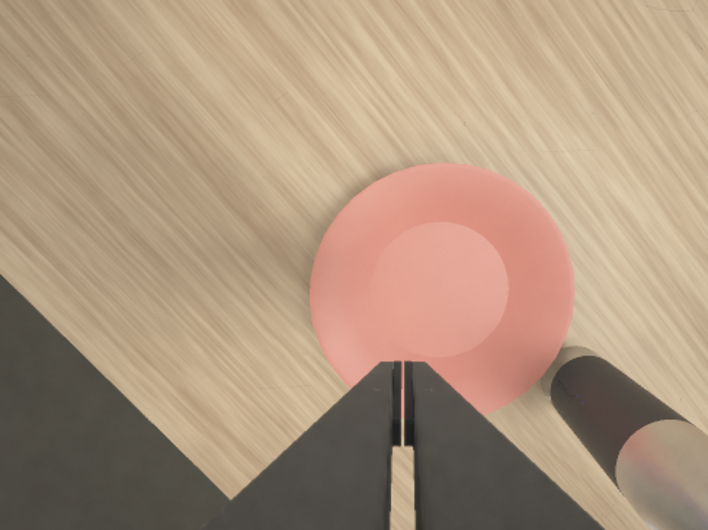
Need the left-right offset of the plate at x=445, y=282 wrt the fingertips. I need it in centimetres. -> 2.7 cm to the right to line up with the plate at x=445, y=282.
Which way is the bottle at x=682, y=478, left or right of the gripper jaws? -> Right, as far as I can tell.
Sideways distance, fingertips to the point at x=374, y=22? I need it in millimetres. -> 17 mm to the left, roughly.
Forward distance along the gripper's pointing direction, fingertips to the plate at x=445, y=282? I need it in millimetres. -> Still 129 mm.
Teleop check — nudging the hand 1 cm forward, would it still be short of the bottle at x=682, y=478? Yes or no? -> yes
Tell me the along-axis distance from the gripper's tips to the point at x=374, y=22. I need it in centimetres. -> 15.9 cm along the approach axis.
